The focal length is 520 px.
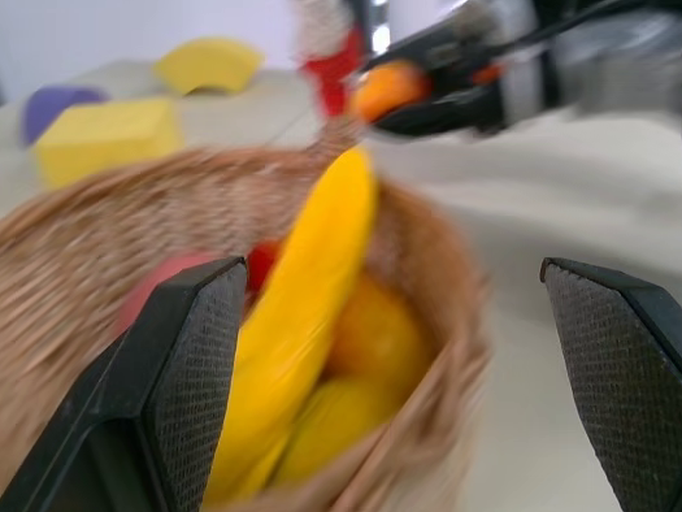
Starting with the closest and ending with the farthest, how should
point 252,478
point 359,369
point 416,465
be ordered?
point 416,465, point 252,478, point 359,369

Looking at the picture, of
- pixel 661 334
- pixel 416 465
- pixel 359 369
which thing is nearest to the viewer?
pixel 661 334

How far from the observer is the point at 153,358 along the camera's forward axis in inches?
2.60

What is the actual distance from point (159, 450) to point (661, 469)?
64 mm

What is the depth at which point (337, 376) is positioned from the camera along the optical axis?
220 mm

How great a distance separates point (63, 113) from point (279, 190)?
13.22 inches

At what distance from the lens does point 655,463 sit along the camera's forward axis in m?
0.07

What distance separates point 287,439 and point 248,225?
123 mm

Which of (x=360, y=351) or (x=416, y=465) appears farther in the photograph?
(x=360, y=351)

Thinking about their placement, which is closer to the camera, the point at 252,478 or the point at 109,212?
the point at 252,478

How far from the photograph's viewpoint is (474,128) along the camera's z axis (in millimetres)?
306

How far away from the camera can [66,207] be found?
22.1cm

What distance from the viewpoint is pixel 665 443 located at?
0.07m

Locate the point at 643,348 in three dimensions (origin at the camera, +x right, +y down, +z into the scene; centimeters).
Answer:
(4.1, 1.3, 7.0)

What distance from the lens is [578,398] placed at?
0.09 m

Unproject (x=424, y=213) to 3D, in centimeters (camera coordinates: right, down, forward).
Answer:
(3.4, -1.7, 21.0)

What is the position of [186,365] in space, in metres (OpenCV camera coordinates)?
(-0.021, 0.015, 0.072)

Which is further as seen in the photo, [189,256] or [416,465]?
[189,256]

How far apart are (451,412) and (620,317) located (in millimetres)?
65

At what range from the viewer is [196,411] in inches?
2.99

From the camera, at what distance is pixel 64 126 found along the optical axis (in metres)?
0.45

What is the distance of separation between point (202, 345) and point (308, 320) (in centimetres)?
10.9

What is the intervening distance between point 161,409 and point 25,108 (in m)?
0.58
